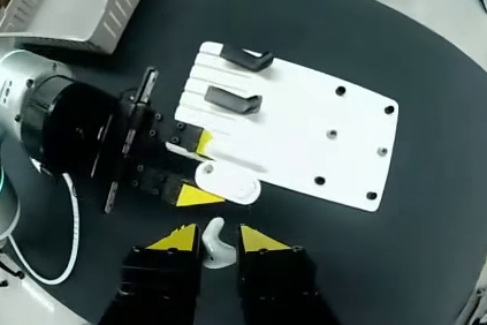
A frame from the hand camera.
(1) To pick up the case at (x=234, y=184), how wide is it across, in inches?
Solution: 1.0 in
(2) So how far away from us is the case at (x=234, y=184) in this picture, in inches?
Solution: 6.9 in
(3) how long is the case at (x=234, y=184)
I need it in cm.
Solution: 4.9 cm
